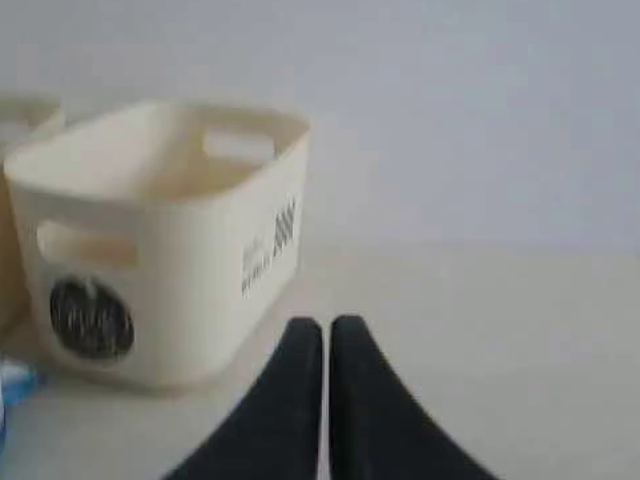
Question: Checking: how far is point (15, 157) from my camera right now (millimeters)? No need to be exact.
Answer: 477

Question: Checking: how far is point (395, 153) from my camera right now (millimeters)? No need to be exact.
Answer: 666

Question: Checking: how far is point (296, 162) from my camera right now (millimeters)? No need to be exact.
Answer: 540

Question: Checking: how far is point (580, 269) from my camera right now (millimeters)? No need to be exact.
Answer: 696

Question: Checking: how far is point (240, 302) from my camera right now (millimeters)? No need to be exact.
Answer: 502

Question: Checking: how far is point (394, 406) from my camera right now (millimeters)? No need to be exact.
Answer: 87

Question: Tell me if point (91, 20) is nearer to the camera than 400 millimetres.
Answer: no

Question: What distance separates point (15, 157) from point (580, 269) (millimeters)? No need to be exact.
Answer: 549

